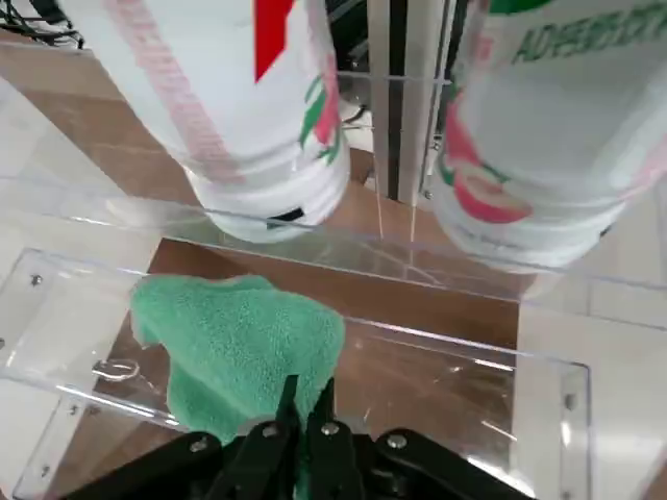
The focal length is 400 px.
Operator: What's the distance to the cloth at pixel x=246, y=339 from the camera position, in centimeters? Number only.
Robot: 16.0
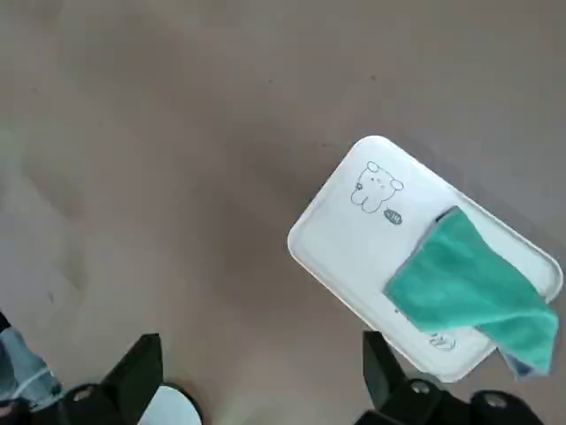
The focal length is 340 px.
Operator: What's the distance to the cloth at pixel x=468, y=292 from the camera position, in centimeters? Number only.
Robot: 41.1
